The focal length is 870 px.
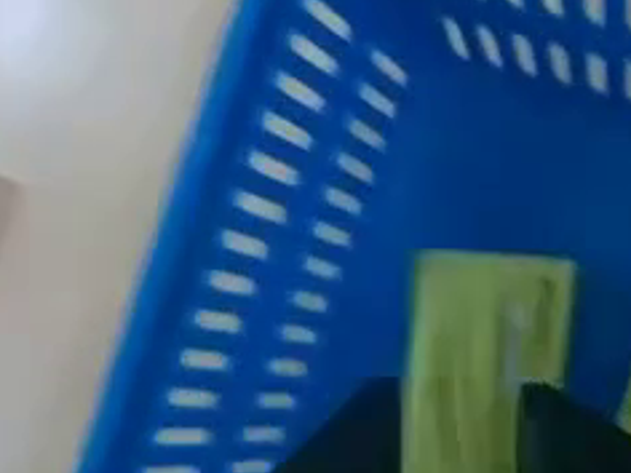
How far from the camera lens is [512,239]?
0.199 m

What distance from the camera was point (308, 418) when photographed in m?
0.203

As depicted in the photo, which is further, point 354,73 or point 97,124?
point 97,124

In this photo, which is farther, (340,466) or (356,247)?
(356,247)

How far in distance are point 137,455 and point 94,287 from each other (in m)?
0.099

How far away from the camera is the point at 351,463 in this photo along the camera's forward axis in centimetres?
8.0

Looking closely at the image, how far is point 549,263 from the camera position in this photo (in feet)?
0.598

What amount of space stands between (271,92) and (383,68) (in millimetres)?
39

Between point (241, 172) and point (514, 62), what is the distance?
6.8 centimetres

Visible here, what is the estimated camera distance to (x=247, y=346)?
0.179 m

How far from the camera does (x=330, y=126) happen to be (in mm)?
181

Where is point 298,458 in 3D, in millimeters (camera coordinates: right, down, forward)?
(-2, 21, 83)

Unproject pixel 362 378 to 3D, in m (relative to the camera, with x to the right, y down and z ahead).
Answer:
(0.011, 0.034, 0.206)

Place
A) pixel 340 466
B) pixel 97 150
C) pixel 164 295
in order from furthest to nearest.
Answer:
pixel 97 150, pixel 164 295, pixel 340 466

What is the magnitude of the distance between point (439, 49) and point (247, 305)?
7.2 centimetres

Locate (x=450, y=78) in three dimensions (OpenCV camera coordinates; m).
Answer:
(0.032, -0.037, 0.202)

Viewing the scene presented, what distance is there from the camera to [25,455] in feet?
0.814

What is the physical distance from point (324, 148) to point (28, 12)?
0.135 meters

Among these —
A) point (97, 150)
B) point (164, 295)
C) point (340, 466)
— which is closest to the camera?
point (340, 466)

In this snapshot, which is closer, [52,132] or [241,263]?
[241,263]

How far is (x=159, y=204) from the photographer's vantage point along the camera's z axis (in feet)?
0.806

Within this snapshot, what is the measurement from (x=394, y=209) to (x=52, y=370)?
0.365 feet

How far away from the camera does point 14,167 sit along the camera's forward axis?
264mm
